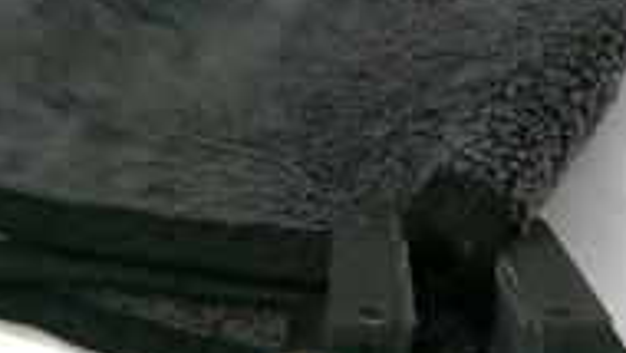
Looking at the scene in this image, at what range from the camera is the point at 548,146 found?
0.305 ft

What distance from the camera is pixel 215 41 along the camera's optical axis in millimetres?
142

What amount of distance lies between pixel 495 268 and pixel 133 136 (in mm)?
73

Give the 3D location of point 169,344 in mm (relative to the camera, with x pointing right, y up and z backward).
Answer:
(-23, -27, -116)

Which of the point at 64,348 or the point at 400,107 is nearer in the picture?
the point at 400,107

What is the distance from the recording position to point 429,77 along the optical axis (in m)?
0.109

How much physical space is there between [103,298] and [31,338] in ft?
0.137

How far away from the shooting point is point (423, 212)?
91 mm

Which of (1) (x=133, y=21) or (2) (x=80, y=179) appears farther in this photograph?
(1) (x=133, y=21)

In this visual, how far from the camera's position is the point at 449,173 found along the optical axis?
0.091 metres

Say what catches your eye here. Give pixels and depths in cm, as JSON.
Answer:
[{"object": "hem", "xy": [176, 235], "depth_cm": 11.1}]

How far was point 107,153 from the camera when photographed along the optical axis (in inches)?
5.13

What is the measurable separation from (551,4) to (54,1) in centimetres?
11.6

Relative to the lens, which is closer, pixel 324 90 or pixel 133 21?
pixel 324 90

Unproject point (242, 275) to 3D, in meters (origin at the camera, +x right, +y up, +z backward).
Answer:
(-0.010, -0.015, -0.106)

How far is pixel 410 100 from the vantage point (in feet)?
0.350

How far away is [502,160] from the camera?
0.091 meters

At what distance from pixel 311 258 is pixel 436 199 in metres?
0.020
